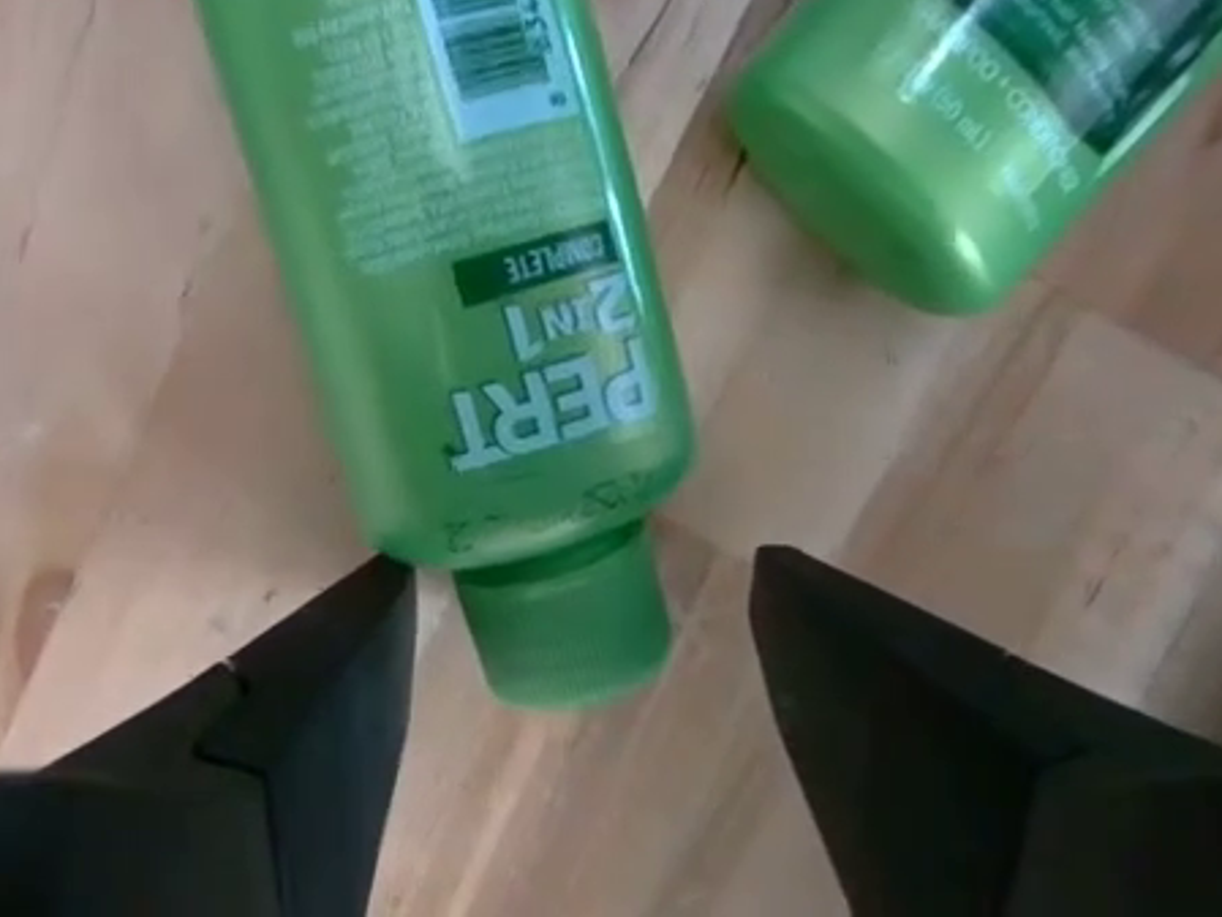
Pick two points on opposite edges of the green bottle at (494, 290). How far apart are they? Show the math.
Actual size ≈ 3.6 cm
Opposite edges: (306, 342), (650, 249)
Size in the image = sqrt((650 - 306)^2 + (342 - 249)^2) = 356 px
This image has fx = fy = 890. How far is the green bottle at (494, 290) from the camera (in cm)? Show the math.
Depth = focal length * actual size / size in the image = 890 * 3.6 / 356 = 9.0 cm
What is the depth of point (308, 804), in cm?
6.6
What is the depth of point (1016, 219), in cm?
9.1
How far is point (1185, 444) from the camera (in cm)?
12.1
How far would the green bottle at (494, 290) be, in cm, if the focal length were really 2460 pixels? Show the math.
Depth = focal length * actual size / size in the image = 2460 * 3.6 / 356 = 24.9 cm
